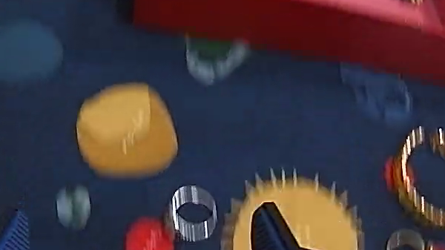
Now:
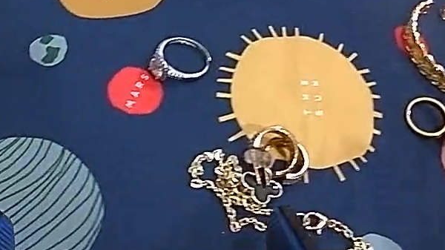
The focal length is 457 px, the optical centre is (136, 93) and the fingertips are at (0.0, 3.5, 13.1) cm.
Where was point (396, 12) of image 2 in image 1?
[388, 145]
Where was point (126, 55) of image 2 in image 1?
[142, 209]
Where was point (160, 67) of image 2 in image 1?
[172, 220]
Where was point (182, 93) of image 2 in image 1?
out of view
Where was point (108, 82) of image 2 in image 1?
[126, 234]
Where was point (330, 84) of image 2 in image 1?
[321, 226]
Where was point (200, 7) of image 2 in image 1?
[209, 157]
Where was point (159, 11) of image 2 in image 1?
[172, 168]
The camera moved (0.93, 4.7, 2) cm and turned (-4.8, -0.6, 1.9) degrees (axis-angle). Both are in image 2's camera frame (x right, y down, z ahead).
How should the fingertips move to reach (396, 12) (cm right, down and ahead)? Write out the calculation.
Same point in image 1: (388, 145)
Lens distortion: too large to triangulate
Depth by eye ≈ 20.0 cm
Right of the camera ≈ 13.0 cm
Down from the camera ≈ -4.0 cm
From the fingertips = (right, down, depth) - fingertips = (13.0, -4.0, 20.0) - (0.0, 3.5, 13.1) = (13.0, -7.5, 6.9) cm
If I closed now, would that point be between the fingertips? no
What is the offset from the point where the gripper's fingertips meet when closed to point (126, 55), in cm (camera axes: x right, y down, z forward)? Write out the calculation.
Same point in image 1: (142, 209)
Lens distortion: small
Without the rotation = (142, 209) rotated by (4.8, 0.6, -1.9) degrees = (150, 169)
Shift in y = 169 - 55 = 114 px
Pixels from centre = 169 - 93 = 76 px
Depth = (focal length * move down - pixels from centre * move ahead) / shift = (457 * 4.7 - 76 * 2) / 114 = (2147.9 - 152) / 114 = 1995.9 / 114 = 17.5 cm
Right of the camera = (x - centre x) * depth / focal length = (126 - 136) * 17.5 / 457 = -0.4 cm
Down from the camera = (y - centre y) * depth / focal length = (55 - 93) * 17.5 / 457 = -1.5 cm
From the fingertips = (right, down, depth) - fingertips = (-0.4, -1.5, 17.5) - (0.0, 3.5, 13.1) = (-0.4, -5.0, 4.4) cm
If I closed now, would that point be between the fingertips? no
